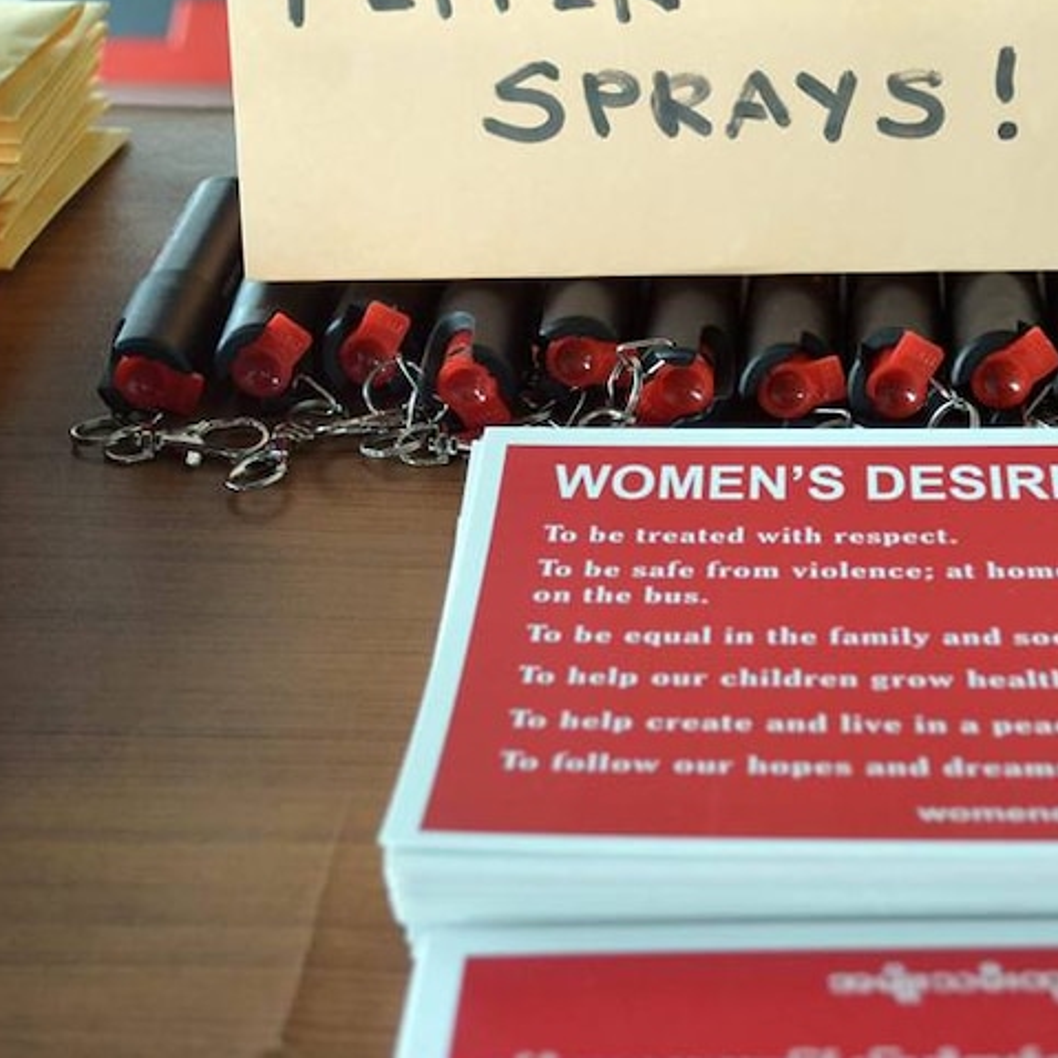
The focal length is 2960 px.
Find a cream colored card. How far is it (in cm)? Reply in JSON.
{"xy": [692, 60], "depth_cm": 71.0}
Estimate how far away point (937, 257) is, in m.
0.714
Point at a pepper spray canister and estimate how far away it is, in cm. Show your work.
Position in the image: (177, 308)
Edges: (138, 409), (230, 177)
Span in the image = √((230 - 138)² + (409 - 177)²) = 250 px
Actual span ≈ 6.0 cm
Depth = focal length · actual span / span in the image = 2960 · 6.0 / 250 = 71.0 cm
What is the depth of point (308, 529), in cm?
68.4
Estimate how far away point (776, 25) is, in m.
0.709
